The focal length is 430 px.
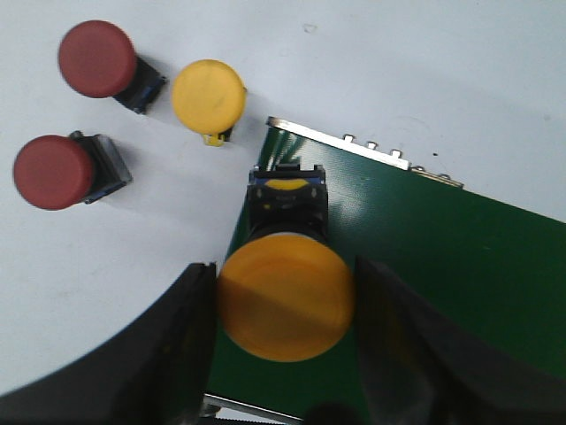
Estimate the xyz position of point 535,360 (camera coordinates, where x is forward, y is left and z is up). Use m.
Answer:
(0.252, -0.144, -0.095)

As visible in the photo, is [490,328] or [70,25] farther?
[70,25]

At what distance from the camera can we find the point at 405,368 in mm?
75

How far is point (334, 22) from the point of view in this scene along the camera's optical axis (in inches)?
11.77

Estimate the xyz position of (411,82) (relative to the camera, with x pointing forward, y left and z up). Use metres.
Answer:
(0.305, -0.089, 0.078)

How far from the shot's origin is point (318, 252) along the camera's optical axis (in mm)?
115

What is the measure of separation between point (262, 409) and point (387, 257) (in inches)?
4.34

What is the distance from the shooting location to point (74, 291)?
0.304m

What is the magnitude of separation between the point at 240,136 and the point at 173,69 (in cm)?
6.3

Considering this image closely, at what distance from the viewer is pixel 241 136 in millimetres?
302

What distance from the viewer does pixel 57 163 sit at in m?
0.226

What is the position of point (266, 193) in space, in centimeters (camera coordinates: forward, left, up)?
(15.7, 0.6, 0.0)

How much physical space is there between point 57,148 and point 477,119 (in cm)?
26.8

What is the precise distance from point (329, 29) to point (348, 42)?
0.016 meters

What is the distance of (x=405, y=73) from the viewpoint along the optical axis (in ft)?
0.998

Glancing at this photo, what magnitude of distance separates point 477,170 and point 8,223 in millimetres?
326

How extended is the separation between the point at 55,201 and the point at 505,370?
0.222 m

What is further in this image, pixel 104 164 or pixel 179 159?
pixel 179 159

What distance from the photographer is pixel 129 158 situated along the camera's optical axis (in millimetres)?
300

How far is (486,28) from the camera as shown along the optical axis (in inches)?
11.98

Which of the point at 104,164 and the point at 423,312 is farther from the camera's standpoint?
the point at 104,164

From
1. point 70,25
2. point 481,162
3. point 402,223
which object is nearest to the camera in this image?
point 402,223

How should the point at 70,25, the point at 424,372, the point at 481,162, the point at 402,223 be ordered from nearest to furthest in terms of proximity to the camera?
1. the point at 424,372
2. the point at 402,223
3. the point at 70,25
4. the point at 481,162
